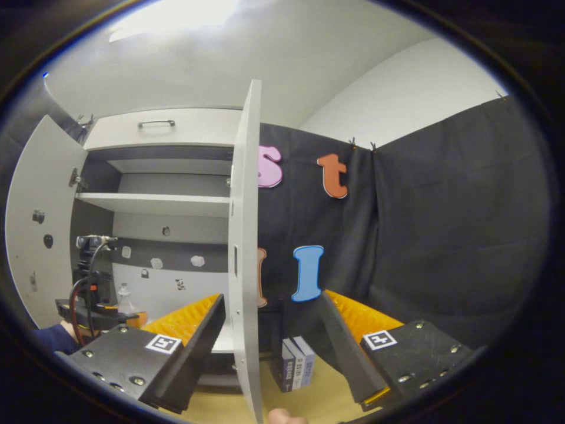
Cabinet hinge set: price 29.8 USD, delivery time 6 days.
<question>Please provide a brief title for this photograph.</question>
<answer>Gripper before an open white cabinet</answer>
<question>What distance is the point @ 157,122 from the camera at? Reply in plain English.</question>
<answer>Somewhere near 394 mm.</answer>
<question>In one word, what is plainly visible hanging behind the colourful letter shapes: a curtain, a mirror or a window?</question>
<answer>Curtain</answer>
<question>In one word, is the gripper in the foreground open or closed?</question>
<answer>Open</answer>
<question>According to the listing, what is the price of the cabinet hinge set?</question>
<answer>The price of the cabinet hinge set is 29.8 USD.</answer>
